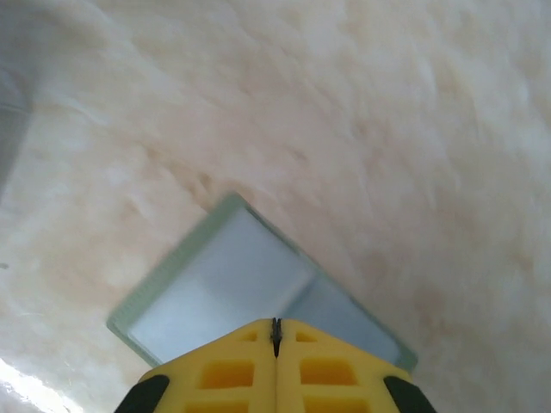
Quick one: the spot at (126, 280) or the spot at (213, 56), which is farther out from the camera?
the spot at (213, 56)
50 cm: is the spot at (515, 246) farther than that from the camera?
no
What's farther from the viewpoint: the spot at (359, 106) or the spot at (530, 16)?
the spot at (530, 16)
Find the depth of the spot at (228, 91).
23.0 cm
Find the distance between the spot at (213, 56) and the spot at (359, 106).
10.9 cm
Along the viewing direction, how far away is the spot at (272, 111)?
23.2 cm
